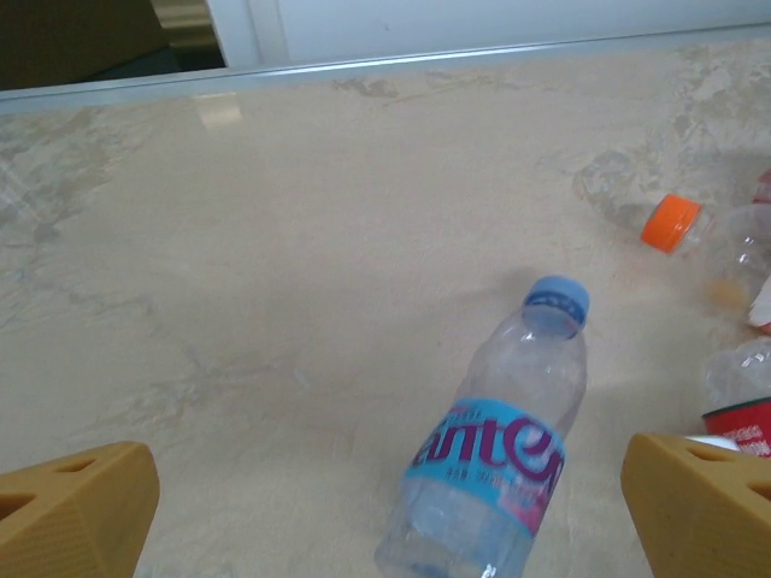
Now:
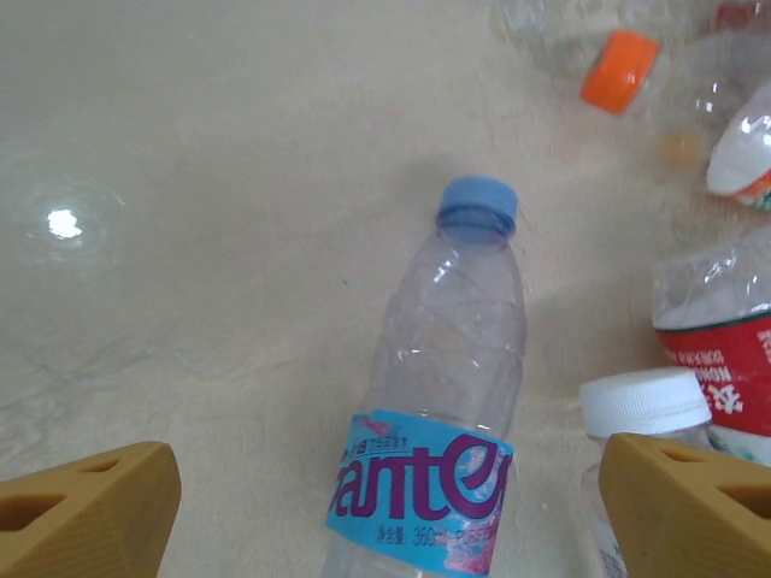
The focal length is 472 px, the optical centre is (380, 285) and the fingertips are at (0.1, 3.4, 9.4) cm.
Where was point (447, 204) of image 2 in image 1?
[532, 292]
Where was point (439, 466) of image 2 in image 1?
[503, 432]
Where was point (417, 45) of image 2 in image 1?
[515, 192]
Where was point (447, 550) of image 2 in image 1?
[501, 491]
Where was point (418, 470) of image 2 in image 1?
[487, 432]
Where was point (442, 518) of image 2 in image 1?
[501, 466]
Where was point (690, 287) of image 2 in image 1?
[730, 373]
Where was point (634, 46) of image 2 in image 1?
[680, 204]
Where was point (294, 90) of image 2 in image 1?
[420, 207]
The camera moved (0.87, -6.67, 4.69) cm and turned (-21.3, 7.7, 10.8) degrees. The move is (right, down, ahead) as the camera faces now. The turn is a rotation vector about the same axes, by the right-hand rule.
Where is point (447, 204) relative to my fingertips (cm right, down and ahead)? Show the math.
In image 1: (532, 292)
Lens distortion: small
Without the rotation = (532, 292) rotated by (21.3, -7.7, -10.8) degrees = (454, 88)
Disparity in y = 88 - 204 = -116 px
Pixels from centre = 88 - 285 = -197 px
Depth = (focal length · move down - pixels from centre · move ahead) / disparity = (472 · (-6.67) - (-197) · 4.69) / (-116) = (-3148.24 - (-923.93)) / (-116) = -2224.31 / (-116) = 19.2 cm
Right of the camera = (x - centre x) · depth / focal length = (447 - 380) · 19.2 / 472 = 2.7 cm
Down from the camera = (y - centre y) · depth / focal length = (204 - 285) · 19.2 / 472 = -3.3 cm
From the fingertips = (right, down, depth) - fingertips = (2.7, -3.3, 19.2) - (0.1, 3.4, 9.4) = (2.6, -6.7, 9.8) cm
Would closing now pinch that exact spot? no
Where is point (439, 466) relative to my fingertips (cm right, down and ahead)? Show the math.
In image 1: (503, 432)
Lens distortion: small
Without the rotation = (503, 432) rotated by (21.3, -7.7, -10.8) degrees = (441, 233)
Disparity in y = 233 - 466 = -233 px
Pixels from centre = 233 - 285 = -52 px
Depth = (focal length · move down - pixels from centre · move ahead) / disparity = (472 · (-6.67) - (-52) · 4.69) / (-233) = (-3148.24 - (-243.88)) / (-233) = -2904.36 / (-233) = 12.5 cm
Right of the camera = (x - centre x) · depth / focal length = (439 - 380) · 12.5 / 472 = 1.6 cm
Down from the camera = (y - centre y) · depth / focal length = (466 - 285) · 12.5 / 472 = 4.8 cm
From the fingertips = (right, down, depth) - fingertips = (1.6, 4.8, 12.5) - (0.1, 3.4, 9.4) = (1.5, 1.4, 3.1) cm
Would closing now pinch that exact spot? no
